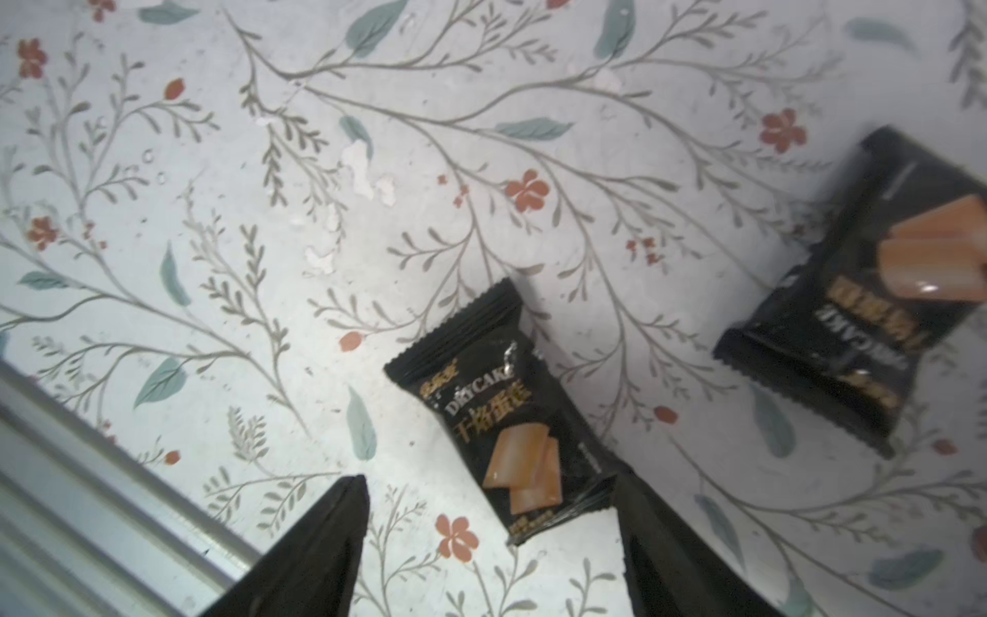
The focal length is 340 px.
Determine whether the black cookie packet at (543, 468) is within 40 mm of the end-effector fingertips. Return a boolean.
True
